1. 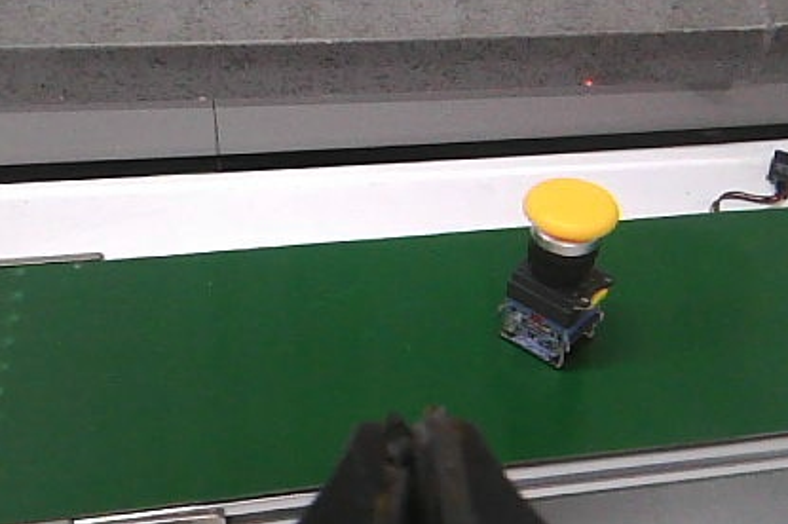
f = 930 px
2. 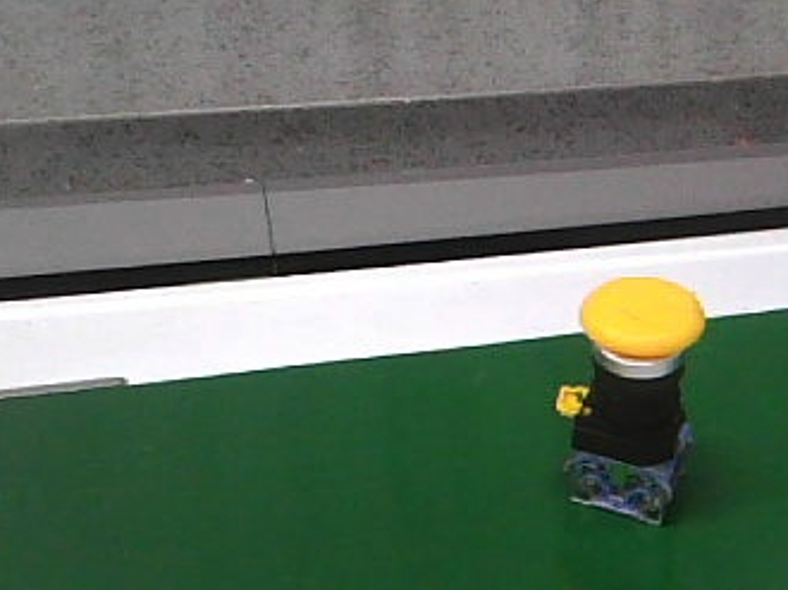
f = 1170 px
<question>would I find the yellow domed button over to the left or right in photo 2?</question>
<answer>right</answer>
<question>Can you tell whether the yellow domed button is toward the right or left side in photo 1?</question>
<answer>right</answer>
